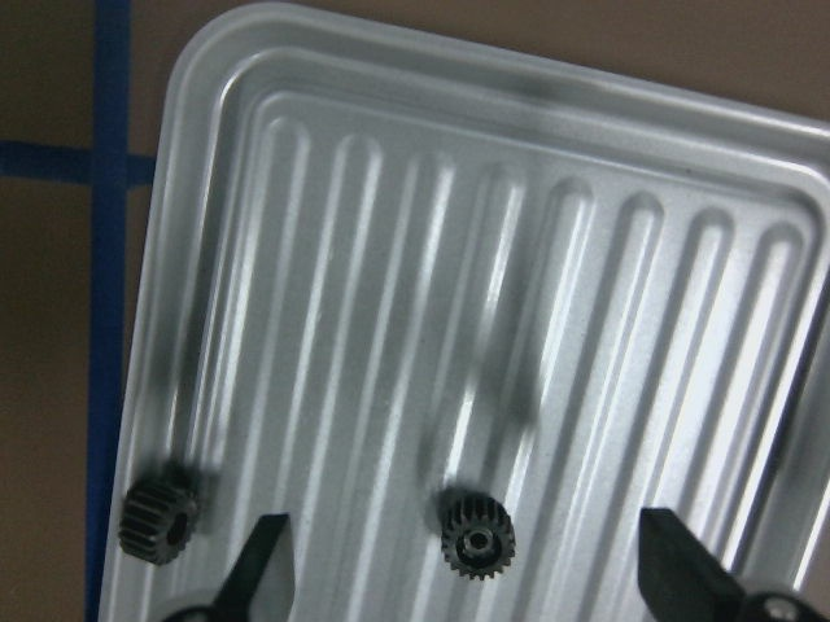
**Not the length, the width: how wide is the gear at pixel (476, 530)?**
approximately 0.021 metres

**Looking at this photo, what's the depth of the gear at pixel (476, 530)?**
approximately 0.175 metres

